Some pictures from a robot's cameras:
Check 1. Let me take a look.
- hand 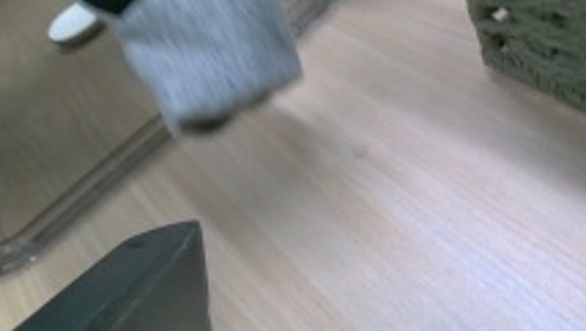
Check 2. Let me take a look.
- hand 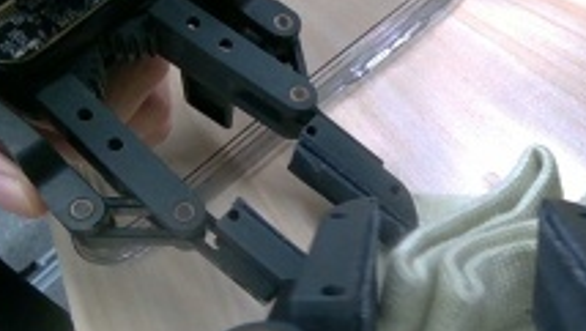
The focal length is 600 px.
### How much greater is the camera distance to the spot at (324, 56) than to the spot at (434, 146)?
5.7 cm

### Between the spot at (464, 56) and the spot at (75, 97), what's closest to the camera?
The spot at (75, 97)

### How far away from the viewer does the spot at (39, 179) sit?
14.7 cm

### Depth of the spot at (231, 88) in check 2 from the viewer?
17.1 cm

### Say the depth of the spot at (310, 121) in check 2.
16.5 cm

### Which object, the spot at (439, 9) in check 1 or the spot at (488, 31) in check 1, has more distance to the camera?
The spot at (439, 9) in check 1

